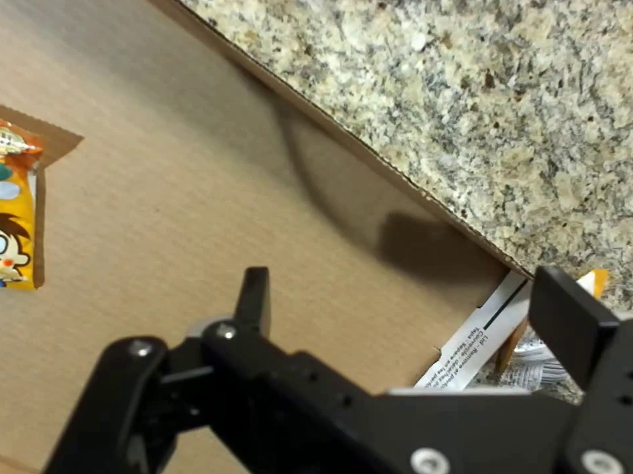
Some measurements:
Of point (x=309, y=228) and point (x=628, y=286), the lower depth value goes to point (x=309, y=228).
The camera sees point (x=620, y=87) at a depth of 319 mm.
Point (x=161, y=451) sits 107 mm from the camera.
Between point (x=291, y=207) and point (x=372, y=456), the one closer to the camera is point (x=372, y=456).
Point (x=315, y=343) sits 345 mm from the camera.
The direct distance between point (x=309, y=228) and point (x=291, y=207) works out to 19 mm.
